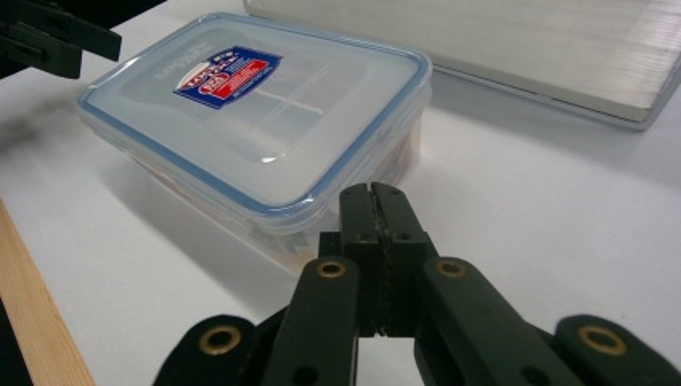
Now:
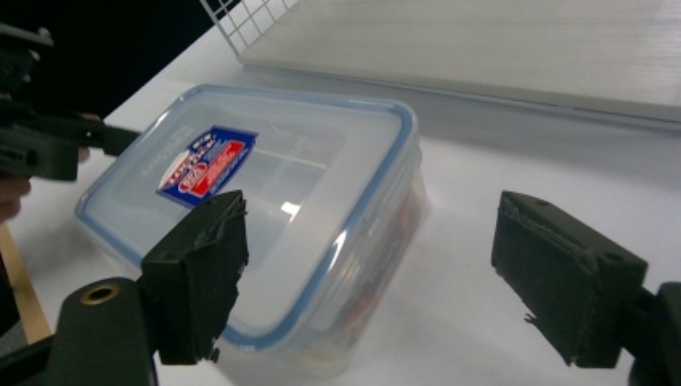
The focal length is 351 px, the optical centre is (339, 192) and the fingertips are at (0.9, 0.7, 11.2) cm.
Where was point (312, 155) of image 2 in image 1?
[335, 78]
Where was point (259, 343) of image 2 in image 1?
[273, 213]
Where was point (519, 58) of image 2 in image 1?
[511, 50]
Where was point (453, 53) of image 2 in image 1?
[455, 37]
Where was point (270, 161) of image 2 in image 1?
[294, 79]
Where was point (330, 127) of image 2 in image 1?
[353, 60]
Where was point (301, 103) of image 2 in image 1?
[325, 39]
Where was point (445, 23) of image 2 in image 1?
[450, 11]
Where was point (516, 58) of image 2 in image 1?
[509, 50]
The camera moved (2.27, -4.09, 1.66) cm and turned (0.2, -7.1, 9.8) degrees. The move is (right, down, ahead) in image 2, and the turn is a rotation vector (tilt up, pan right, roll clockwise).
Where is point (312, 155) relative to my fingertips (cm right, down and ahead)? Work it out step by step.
In image 1: (335, 78)
Lens distortion: small
Without the rotation = (335, 78) rotated by (-0.2, 7.1, -9.8) degrees = (359, 78)
Shift in y = 78 - 155 = -77 px
Pixels from centre = 78 - 192 = -114 px
Depth = (focal length * move down - pixels from centre * move ahead) / shift = (351 * (-4.09) - (-114) * 1.66) / (-77) = (-1435.59 - (-189.24)) / (-77) = -1246.35 / (-77) = 16.2 cm
Right of the camera = (x - centre x) * depth / focal length = (312 - 339) * 16.2 / 351 = -1.2 cm
Down from the camera = (y - centre y) * depth / focal length = (155 - 192) * 16.2 / 351 = -1.7 cm
From the fingertips = (right, down, depth) - fingertips = (-1.2, -1.7, 16.2) - (0.9, 0.7, 11.2) = (-2.1, -2.4, 5.0) cm
Would closing now pinch that exact spot? no
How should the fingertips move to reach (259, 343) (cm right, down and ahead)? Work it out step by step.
In image 1: (273, 213)
Lens distortion: small
Without the rotation = (273, 213) rotated by (-0.2, 7.1, -9.8) degrees = (322, 221)
Shift in y = 221 - 343 = -122 px
Pixels from centre = 221 - 192 = 29 px
Depth = (focal length * move down - pixels from centre * move ahead) / shift = (351 * (-4.09) - 29 * 1.66) / (-122) = (-1435.59 - 48.14) / (-122) = -1483.73 / (-122) = 12.2 cm
Right of the camera = (x - centre x) * depth / focal length = (259 - 339) * 12.2 / 351 = -2.8 cm
Down from the camera = (y - centre y) * depth / focal length = (343 - 192) * 12.2 / 351 = 5.2 cm
From the fingertips = (right, down, depth) - fingertips = (-2.8, 5.2, 12.2) - (0.9, 0.7, 11.2) = (-3.7, 4.5, 1.0) cm
Would closing now pinch that exact spot? no
